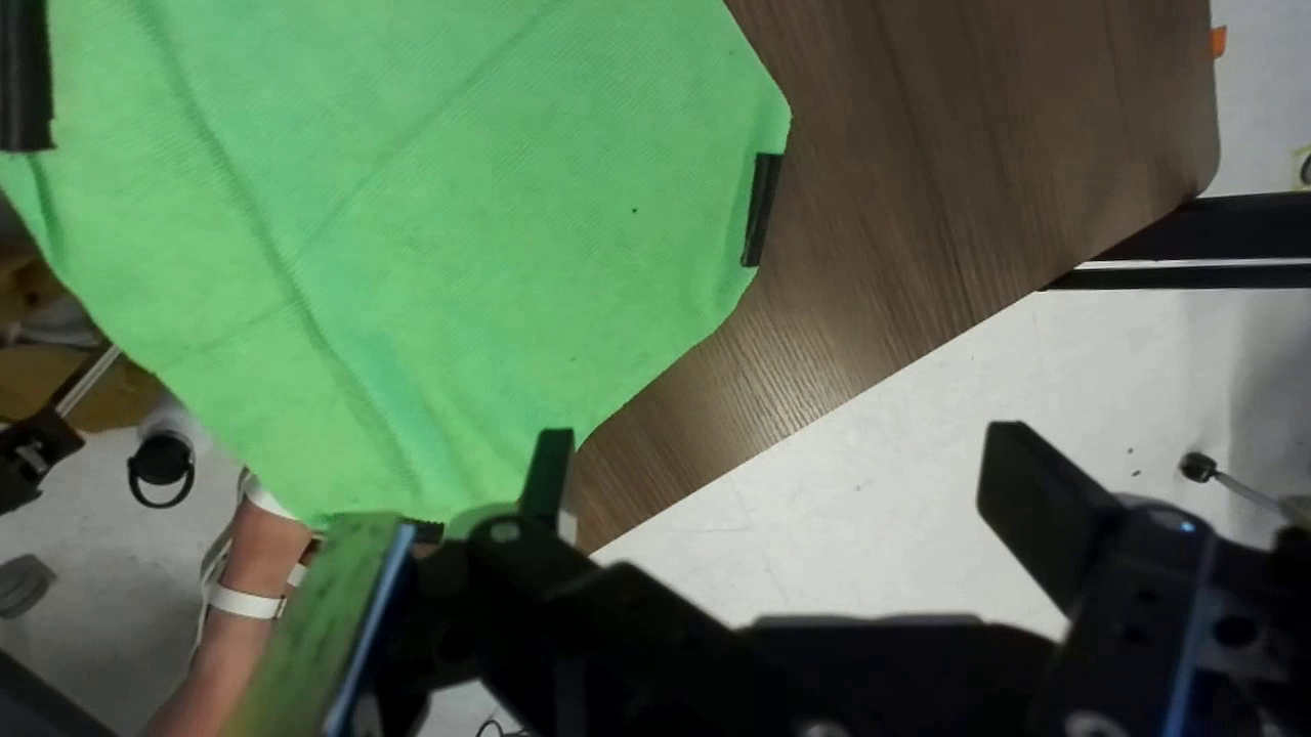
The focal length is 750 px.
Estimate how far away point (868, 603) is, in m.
1.581
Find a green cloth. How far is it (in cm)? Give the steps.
Pixel: (380, 206)
Edges: (49, 260), (737, 260)
Apparent size = 737 - 49 = 688 px
Real size ~ 25.9 cm
Distance from the camera = focal length * real size / apparent size = 750 * 25.9 / 688 = 28.2 cm
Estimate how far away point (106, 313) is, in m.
0.279
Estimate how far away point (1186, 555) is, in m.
0.107
